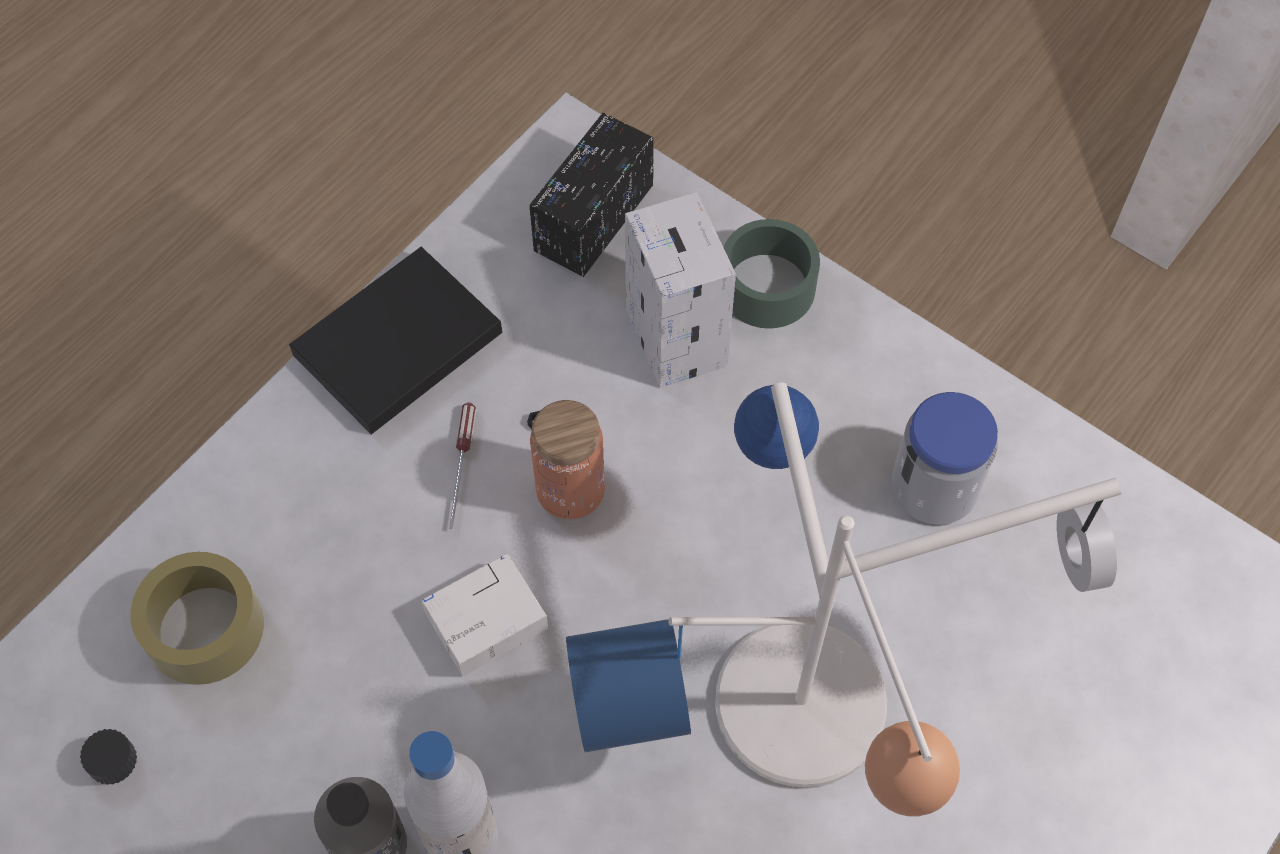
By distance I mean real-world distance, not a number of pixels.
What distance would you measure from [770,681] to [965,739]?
0.557ft

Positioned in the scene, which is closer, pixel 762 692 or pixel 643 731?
pixel 643 731

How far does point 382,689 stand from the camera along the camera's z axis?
144.3 centimetres

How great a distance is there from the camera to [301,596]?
148.3 cm

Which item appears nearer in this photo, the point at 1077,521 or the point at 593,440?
the point at 1077,521

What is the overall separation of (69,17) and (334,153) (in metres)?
0.544

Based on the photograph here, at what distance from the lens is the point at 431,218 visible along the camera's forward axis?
263.4 cm

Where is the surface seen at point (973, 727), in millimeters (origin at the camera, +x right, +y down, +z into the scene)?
(280, 253, 1427)

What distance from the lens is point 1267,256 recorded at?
2.601 meters

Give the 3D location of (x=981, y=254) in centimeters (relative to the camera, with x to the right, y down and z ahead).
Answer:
(52.4, -26.4, 260.3)

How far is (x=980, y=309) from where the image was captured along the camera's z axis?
2.556 m

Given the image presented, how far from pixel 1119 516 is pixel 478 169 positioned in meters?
1.431

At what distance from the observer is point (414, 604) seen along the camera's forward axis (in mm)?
1480

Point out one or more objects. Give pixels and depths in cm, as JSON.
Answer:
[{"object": "bottle", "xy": [359, 819], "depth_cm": 127.2}]

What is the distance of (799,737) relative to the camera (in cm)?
140.9

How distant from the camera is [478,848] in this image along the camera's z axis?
52.05 inches

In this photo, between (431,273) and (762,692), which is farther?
(431,273)

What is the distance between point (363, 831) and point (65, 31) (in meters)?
1.953
